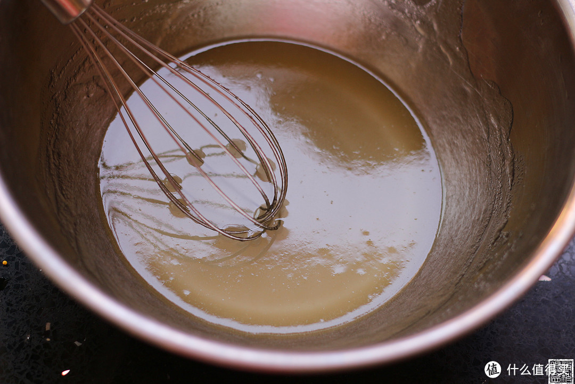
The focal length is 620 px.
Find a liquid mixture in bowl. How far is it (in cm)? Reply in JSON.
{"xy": [322, 210], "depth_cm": 26.3}
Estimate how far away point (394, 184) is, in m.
0.275
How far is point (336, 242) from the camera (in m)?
0.259
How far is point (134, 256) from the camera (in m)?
0.254
